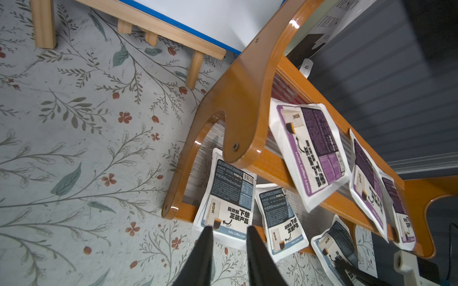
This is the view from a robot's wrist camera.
My camera shows the white bag near (304,130); should I move up or down in this frame to point straight at it? Reply in plain English.
Nudge it up.
hmm, the white bag near (304,130)... left of my hand or right? Reply in plain English.
Confirmed: right.
Would the gripper still be short of the white bag near (304,130) after advancing 20 cm in the direction it points?
No.
